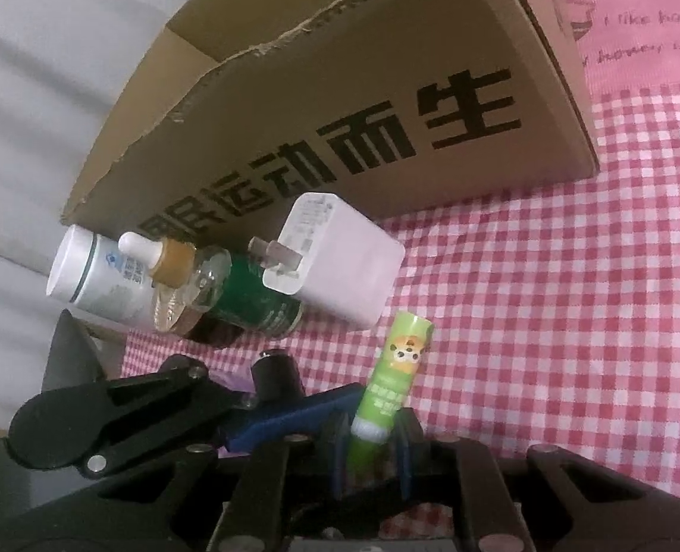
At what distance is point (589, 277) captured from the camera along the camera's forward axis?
0.431 ft

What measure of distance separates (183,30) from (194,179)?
24.1 cm

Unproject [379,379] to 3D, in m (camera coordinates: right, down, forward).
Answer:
(0.013, 0.035, 0.146)

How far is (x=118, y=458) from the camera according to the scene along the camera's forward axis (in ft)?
0.408

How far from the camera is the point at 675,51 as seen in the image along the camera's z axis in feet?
0.429

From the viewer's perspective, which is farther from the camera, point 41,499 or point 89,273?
point 89,273

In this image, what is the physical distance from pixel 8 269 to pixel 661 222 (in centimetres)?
119.2

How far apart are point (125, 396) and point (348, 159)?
0.403 feet

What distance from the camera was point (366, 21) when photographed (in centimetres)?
9.9

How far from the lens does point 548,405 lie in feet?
0.411

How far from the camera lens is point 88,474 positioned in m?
0.118

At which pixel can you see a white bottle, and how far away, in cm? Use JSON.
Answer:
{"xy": [96, 276], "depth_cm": 24.4}

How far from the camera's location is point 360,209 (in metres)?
0.197

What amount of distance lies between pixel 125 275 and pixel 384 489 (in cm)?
21.7

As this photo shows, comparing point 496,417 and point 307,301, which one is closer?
point 496,417

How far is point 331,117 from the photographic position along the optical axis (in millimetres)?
139

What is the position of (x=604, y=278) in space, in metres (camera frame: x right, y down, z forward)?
(0.086, -0.001, 0.128)

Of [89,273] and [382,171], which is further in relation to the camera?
[89,273]

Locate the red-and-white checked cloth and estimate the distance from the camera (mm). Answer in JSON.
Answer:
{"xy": [644, 323], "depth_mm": 113}
